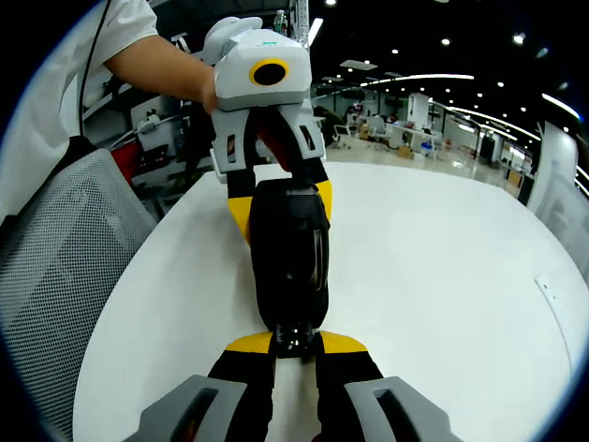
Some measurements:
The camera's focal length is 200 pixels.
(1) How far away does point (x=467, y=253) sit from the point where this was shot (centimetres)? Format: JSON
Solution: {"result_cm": 18.9}
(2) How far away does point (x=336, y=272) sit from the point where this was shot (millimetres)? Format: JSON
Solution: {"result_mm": 184}
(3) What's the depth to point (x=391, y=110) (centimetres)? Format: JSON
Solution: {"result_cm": 478.6}
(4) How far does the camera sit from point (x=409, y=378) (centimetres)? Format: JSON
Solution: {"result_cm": 8.5}
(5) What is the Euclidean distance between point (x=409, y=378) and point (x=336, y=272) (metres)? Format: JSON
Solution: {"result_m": 0.120}
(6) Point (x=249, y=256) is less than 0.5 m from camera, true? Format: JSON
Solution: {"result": true}
